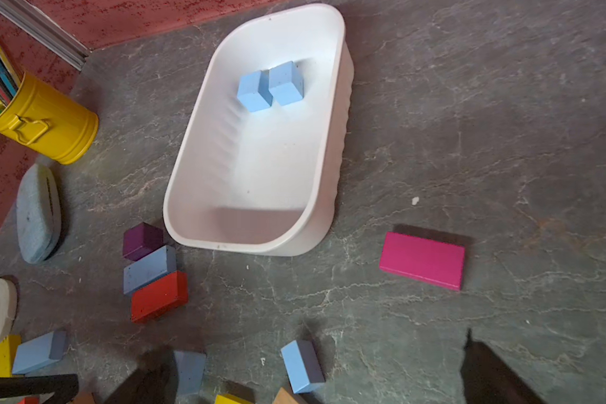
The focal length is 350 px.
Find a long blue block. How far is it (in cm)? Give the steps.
Pixel: (42, 351)
Endpoints: (13, 362), (67, 342)
Size in pixels = √((67 - 13)² + (362 - 342)²) = 58 px
Real size ≈ 6.6 cm
Distance from the camera = focal length × real size / size in pixels = 350 × 6.6 / 58 = 39.8 cm
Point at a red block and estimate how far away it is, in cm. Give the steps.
Pixel: (165, 294)
Endpoints: (131, 310), (186, 284)
Size in pixels = √((186 - 131)² + (310 - 284)²) = 61 px
Real size ≈ 6.5 cm
Distance from the camera = focal length × real size / size in pixels = 350 × 6.5 / 61 = 37.3 cm
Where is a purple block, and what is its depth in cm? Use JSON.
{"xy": [144, 237], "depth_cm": 38.5}
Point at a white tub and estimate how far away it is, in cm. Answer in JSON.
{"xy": [249, 200], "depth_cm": 37.8}
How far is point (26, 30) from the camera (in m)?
0.673
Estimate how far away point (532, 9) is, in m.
0.334
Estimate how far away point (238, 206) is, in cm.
38.0
